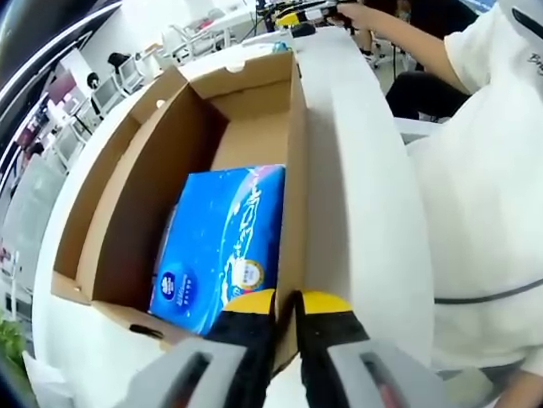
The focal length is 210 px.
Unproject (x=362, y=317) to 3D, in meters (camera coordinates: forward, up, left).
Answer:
(0.144, -0.094, -0.073)

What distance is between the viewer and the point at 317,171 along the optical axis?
228 millimetres

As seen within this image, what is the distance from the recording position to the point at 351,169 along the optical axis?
0.709ft

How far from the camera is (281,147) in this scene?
25.6 cm

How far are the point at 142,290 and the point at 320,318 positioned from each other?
18.7cm

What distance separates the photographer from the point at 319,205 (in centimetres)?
20.7

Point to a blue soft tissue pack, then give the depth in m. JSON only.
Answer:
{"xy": [219, 246], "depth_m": 0.147}

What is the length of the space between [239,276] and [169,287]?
6.2 centimetres

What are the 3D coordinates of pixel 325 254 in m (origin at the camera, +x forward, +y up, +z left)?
(0.181, -0.045, -0.048)

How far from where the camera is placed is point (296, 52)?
1.395 feet

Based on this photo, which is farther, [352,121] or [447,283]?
[352,121]

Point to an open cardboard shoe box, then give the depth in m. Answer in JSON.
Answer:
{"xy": [127, 206], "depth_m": 0.175}

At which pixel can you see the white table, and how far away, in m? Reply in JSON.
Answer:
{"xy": [357, 206], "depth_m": 0.194}

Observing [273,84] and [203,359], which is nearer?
[203,359]

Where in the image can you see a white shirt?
(507, 186)

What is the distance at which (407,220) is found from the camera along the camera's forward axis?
0.17 m

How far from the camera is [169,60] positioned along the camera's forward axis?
110.35 inches

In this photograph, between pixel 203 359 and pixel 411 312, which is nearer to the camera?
pixel 203 359

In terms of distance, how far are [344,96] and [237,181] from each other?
0.23m

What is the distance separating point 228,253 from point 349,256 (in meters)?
0.10

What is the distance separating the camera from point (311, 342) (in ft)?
0.22
